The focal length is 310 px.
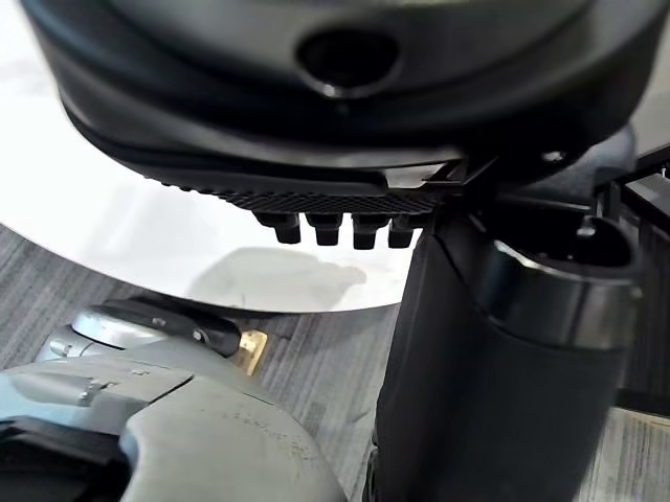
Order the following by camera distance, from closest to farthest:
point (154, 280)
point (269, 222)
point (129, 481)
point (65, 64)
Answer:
1. point (65, 64)
2. point (129, 481)
3. point (269, 222)
4. point (154, 280)

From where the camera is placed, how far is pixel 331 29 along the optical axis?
3.8 centimetres

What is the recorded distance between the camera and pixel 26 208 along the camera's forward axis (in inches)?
7.64

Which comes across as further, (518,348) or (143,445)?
(143,445)

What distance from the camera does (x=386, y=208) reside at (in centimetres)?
8.2

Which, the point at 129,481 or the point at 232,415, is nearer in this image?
the point at 129,481

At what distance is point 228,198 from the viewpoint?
79 millimetres

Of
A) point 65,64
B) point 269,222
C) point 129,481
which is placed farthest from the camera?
point 269,222

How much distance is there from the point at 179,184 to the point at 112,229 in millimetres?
187

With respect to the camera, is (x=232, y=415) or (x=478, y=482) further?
(x=232, y=415)

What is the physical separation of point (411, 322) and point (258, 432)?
93 millimetres

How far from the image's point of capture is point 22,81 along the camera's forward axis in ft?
0.650

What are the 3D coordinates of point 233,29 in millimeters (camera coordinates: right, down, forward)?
(-14, -29, 38)

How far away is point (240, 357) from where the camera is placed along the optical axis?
1.934ft

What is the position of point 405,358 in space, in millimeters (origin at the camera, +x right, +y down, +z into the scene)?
(11, 17, 61)

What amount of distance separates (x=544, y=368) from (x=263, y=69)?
56mm

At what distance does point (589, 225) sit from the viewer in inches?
2.10

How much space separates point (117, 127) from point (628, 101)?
0.247ft

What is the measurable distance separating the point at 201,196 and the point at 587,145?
23.1 cm

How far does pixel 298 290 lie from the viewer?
0.241 metres

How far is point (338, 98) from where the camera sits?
1.75 inches

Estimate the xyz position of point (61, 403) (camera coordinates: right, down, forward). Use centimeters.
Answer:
(-9.3, 4.3, 10.0)

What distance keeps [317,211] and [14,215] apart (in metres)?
0.226
